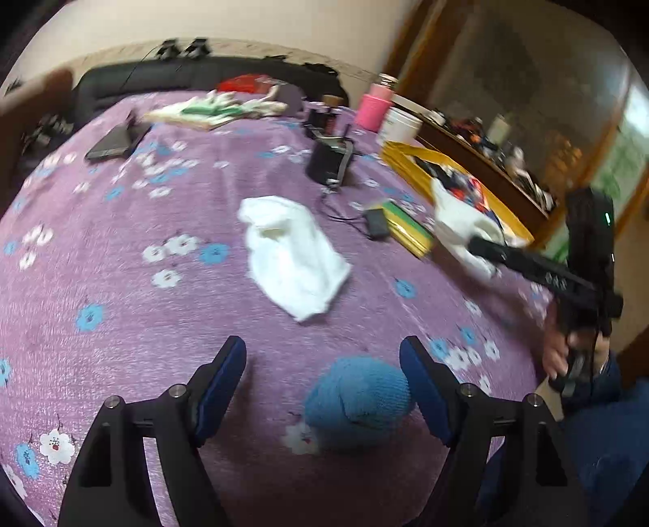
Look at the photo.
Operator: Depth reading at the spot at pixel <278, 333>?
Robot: 15.2 cm
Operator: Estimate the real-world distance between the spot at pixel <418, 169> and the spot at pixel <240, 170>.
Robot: 30.0 cm
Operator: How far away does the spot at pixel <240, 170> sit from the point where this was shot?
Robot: 27.2 cm
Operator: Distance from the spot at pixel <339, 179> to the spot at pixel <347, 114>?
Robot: 52.9 cm
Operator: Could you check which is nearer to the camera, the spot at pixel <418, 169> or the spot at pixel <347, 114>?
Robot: the spot at pixel <418, 169>
